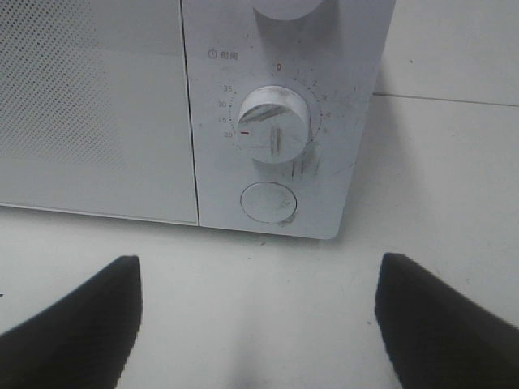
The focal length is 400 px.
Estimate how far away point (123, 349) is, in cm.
10.5
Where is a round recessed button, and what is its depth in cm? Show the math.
Location: (268, 202)
Edge pixels: (241, 203), (296, 203)
Apparent size = 296 - 241 = 55 px
Physical size ≈ 3.5 cm
Depth = focal length * physical size / apparent size = 400 * 3.5 / 55 = 25.5 cm
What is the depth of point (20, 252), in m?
0.275
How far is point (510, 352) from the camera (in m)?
0.070
